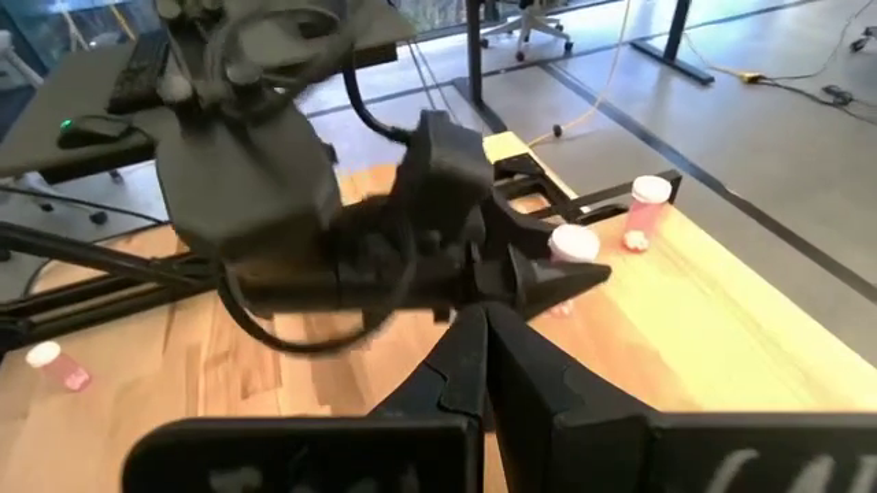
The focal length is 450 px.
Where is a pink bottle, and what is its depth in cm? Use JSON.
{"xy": [652, 189], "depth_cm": 33.1}
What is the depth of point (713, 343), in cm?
30.1
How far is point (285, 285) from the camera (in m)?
0.22
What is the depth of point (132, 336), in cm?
52.6
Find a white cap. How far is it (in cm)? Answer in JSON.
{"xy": [573, 241], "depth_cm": 24.8}
